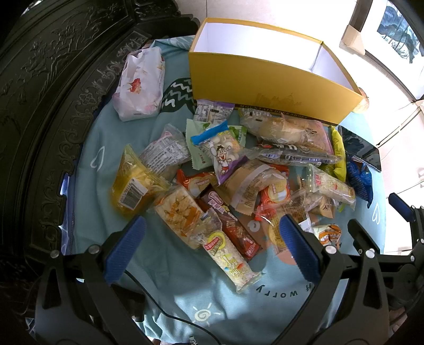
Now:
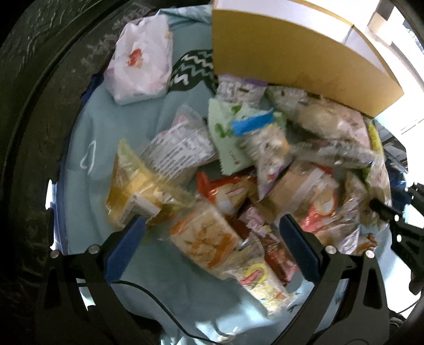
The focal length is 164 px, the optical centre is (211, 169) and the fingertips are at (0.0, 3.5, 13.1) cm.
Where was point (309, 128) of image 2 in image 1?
[265, 137]
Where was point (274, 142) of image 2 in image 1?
[226, 144]
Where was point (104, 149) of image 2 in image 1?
[110, 154]
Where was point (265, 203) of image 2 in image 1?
[223, 189]
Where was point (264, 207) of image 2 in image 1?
[222, 192]
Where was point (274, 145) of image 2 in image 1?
[226, 146]
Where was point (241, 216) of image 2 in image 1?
[204, 196]
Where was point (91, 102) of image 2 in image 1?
[101, 118]
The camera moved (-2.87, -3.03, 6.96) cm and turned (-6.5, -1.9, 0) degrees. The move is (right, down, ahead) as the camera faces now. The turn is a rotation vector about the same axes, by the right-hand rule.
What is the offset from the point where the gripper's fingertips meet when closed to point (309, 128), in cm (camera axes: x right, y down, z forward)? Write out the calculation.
Same point in image 1: (265, 137)
Lens distortion: too large to triangulate
Estimated depth ≈ 15.0 cm
Right of the camera ≈ 10.6 cm
Down from the camera ≈ -4.4 cm
From the fingertips = (right, down, depth) - fingertips = (10.6, -4.4, 15.0) - (0.0, 3.5, 13.1) = (10.6, -7.9, 1.9) cm
Is that point where the fingertips would close? no
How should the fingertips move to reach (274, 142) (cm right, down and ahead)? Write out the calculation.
Same point in image 1: (226, 144)
Lens distortion: too large to triangulate
Estimated depth ≈ 14.0 cm
Right of the camera ≈ 5.7 cm
Down from the camera ≈ -2.4 cm
From the fingertips = (right, down, depth) - fingertips = (5.7, -2.4, 14.0) - (0.0, 3.5, 13.1) = (5.7, -5.9, 0.9) cm
Is that point where the fingertips would close? no
